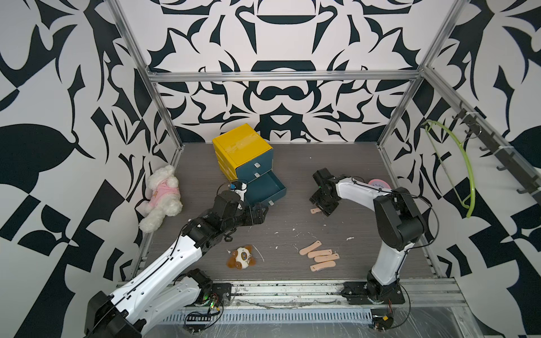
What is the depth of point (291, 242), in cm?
87.9
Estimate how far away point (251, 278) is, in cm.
79.8
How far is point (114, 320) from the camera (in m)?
0.385
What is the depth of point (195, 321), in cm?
72.9
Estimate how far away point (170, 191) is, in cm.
91.9
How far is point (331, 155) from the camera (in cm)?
120.4
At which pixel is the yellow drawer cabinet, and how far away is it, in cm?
(233, 150), 85.7 cm
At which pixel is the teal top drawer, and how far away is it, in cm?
(251, 166), 86.6 cm
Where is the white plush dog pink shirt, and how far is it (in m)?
(165, 199), 0.896 m
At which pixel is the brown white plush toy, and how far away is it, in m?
(241, 258), 0.802 m
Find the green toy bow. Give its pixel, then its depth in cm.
(471, 208), 67.5 cm
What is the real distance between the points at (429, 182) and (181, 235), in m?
0.974
